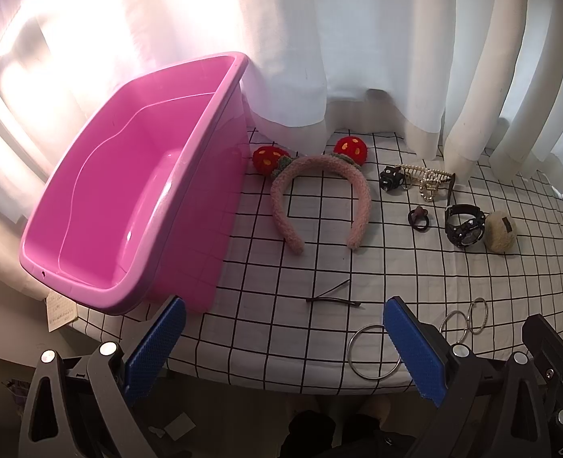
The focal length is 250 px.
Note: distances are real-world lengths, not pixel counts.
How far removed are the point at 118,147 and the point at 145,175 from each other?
8.8cm

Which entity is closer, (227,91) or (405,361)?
(405,361)

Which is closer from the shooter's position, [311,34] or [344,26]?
[311,34]

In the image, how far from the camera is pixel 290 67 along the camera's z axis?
274 millimetres

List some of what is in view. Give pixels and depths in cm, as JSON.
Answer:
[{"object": "pink tub", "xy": [132, 208], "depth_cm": 39.1}]

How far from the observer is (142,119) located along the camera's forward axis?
1.228ft

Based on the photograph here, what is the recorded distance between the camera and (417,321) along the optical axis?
0.083 meters

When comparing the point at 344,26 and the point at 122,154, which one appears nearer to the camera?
the point at 344,26

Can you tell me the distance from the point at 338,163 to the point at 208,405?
1.079 meters

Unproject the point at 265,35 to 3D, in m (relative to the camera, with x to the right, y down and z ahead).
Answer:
(-0.021, -0.234, 0.232)

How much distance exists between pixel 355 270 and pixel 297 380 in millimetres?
160

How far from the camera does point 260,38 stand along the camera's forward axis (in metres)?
0.237

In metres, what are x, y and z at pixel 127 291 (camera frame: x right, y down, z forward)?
(-0.099, 0.040, 0.133)

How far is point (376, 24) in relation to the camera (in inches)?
10.12

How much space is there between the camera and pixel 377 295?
0.960 feet

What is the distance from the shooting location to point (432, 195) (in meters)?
0.340

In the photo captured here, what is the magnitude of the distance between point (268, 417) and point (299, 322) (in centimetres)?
84.3

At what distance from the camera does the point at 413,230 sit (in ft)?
1.076
